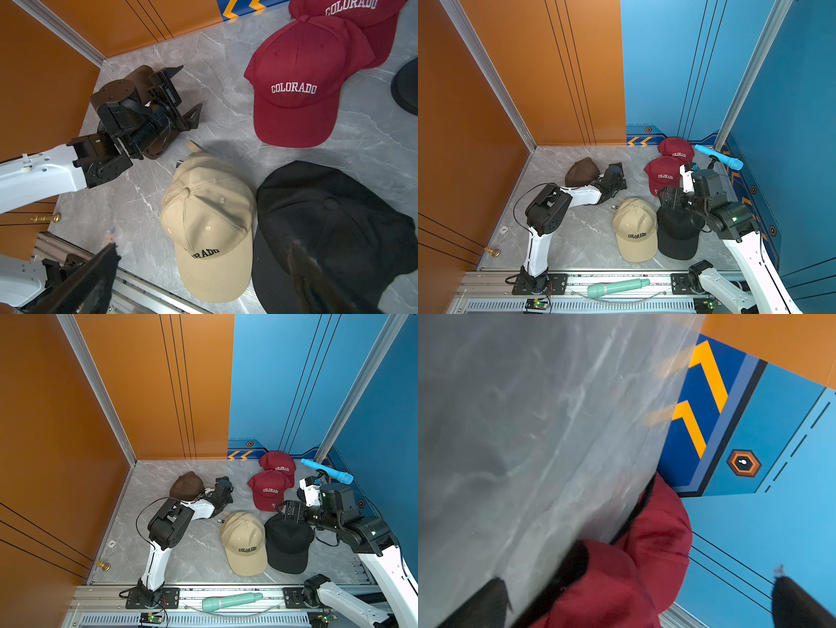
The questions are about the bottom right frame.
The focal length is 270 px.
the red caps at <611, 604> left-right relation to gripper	left
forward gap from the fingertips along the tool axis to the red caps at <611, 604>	8 cm
